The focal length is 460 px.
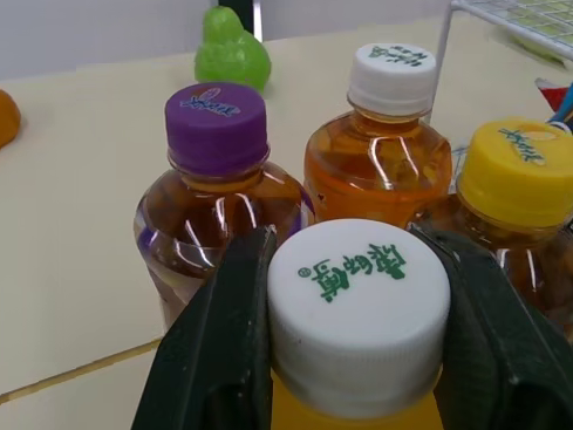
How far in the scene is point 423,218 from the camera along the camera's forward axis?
138 millimetres

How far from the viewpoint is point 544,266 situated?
0.12m

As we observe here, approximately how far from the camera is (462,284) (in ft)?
0.24

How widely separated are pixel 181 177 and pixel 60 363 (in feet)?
0.51

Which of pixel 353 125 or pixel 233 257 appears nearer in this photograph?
pixel 233 257

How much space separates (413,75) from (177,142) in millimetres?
79

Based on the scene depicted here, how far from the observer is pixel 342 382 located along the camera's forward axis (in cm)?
7.1

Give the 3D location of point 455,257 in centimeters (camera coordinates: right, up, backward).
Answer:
(3.0, -0.7, -8.1)

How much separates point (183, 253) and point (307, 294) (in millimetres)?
72

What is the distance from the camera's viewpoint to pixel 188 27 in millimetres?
674

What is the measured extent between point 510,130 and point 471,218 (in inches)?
1.00

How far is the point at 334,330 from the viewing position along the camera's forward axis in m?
0.07

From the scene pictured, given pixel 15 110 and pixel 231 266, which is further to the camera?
pixel 15 110

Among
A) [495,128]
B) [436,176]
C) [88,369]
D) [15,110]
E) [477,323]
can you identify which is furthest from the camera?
[15,110]

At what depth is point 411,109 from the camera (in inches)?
6.14

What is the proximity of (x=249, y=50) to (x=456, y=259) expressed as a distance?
0.39 m

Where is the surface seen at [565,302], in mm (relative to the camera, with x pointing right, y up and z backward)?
(77, -24, -126)

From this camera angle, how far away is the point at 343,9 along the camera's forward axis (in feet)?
2.54

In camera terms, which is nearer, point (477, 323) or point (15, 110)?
point (477, 323)

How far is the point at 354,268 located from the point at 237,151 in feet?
0.20

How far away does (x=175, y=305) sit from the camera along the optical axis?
0.501 ft

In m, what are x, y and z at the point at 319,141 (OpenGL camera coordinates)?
(0.013, 0.029, -0.181)

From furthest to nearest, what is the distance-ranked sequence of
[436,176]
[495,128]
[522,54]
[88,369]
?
[522,54] > [88,369] > [436,176] > [495,128]
